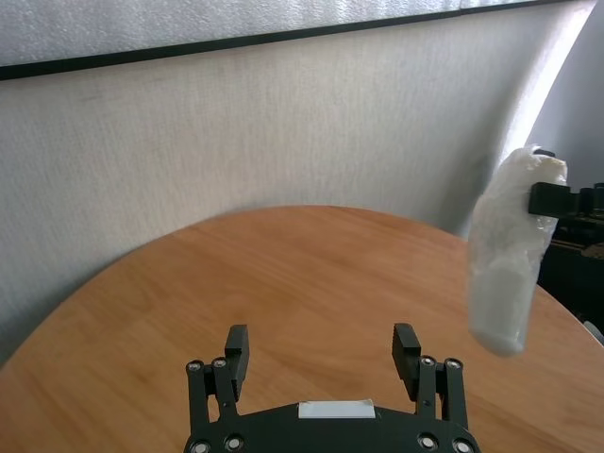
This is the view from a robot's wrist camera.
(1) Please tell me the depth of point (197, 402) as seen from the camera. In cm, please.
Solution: Roughly 12.7 cm from the viewpoint.
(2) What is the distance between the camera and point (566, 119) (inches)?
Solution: Approximately 42.9 in.
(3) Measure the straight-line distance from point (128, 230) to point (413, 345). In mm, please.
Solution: I get 449 mm.
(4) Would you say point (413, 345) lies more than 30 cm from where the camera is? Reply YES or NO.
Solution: NO
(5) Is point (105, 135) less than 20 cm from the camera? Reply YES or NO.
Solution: NO
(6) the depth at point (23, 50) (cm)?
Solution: It's about 33.6 cm away.
